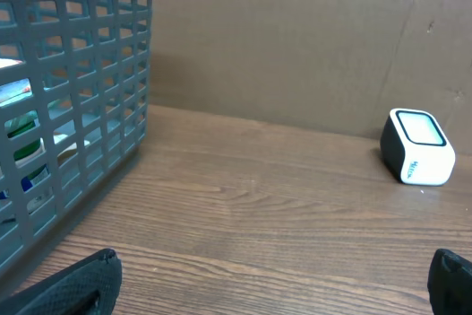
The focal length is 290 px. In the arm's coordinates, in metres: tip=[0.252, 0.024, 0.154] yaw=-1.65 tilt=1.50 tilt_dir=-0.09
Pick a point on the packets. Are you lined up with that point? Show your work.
Packets: at (25, 151)
Spot straight below the gripper: below the image
Error right in the image ≈ -0.177 m
Error up in the image ≈ 0.124 m
Image right, in the arm's axes = (cos(yaw), sin(yaw)) = (cos(-1.65), sin(-1.65)) = (-0.079, -0.997)
Image up, in the arm's axes = (-sin(yaw), cos(yaw)) = (0.997, -0.079)
Move = error right × image right + error up × image up = -0.177 × (-0.079, -0.997) + 0.124 × (0.997, -0.079) = (0.138, 0.167) m
Target = tip + move = (0.252, 0.024) + (0.138, 0.167) = (0.390, 0.191) m
Length of the move = √(0.138² + 0.167²) = 0.217 m
Lined up (within 0.02 m)? 0.217 ≥ 0.02, so no
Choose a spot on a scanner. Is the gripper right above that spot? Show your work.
Scanner: at (416, 146)
Spot straight below the gripper: below the image
Error right in the image ≈ 0.250 m
Error up in the image ≈ 0.349 m
Image right, in the arm's axes = (cos(yaw), sin(yaw)) = (cos(-1.65), sin(-1.65)) = (-0.079, -0.997)
Image up, in the arm's axes = (-sin(yaw), cos(yaw)) = (0.997, -0.079)
Move = error right × image right + error up × image up = 0.250 × (-0.079, -0.997) + 0.349 × (0.997, -0.079) = (0.328, -0.277) m
Target = tip + move = (0.252, 0.024) + (0.328, -0.277) = (0.580, -0.253) m
Length of the move = √(0.328² + (-0.277)²) = 0.429 m
Lined up (within 0.02 m)? 0.429 ≥ 0.02, so no
